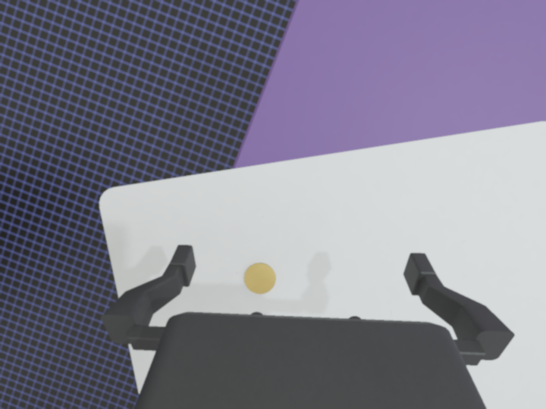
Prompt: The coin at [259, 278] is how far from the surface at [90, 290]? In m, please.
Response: Estimated: 1.177 m.

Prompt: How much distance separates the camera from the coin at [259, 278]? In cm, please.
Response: I'd estimate 22.9 cm.

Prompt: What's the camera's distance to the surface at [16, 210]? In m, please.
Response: 1.134 m, roughly.

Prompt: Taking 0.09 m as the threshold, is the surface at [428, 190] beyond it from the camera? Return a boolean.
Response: True

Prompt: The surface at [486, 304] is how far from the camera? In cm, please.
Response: Maybe 22.8 cm.

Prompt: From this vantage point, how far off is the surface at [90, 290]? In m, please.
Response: I'd say 1.158 m.

